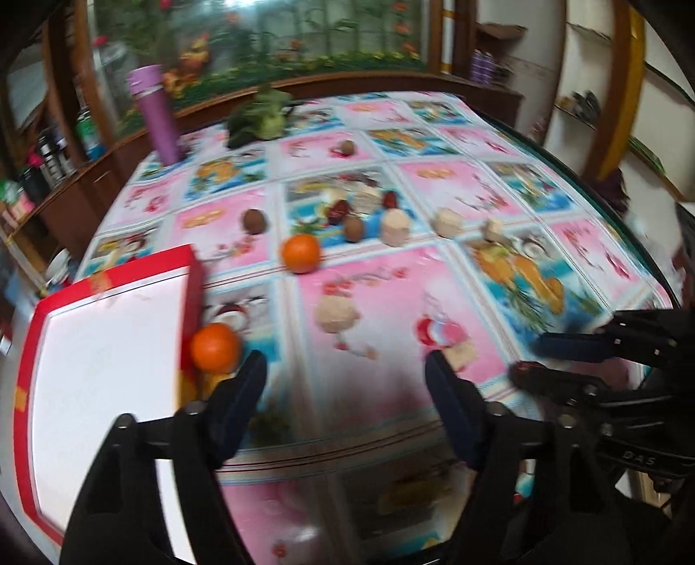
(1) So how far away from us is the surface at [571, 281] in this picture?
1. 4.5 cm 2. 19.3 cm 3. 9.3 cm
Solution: 2. 19.3 cm
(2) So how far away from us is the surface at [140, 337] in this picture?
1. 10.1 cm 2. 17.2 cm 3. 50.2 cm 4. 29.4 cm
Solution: 2. 17.2 cm
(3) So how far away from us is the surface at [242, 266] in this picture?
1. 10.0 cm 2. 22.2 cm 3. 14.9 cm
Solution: 2. 22.2 cm
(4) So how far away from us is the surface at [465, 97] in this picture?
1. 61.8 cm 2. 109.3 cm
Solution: 2. 109.3 cm
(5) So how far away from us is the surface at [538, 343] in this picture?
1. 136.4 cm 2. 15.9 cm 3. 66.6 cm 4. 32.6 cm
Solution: 2. 15.9 cm
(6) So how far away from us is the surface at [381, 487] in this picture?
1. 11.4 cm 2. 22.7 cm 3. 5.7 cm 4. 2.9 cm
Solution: 1. 11.4 cm
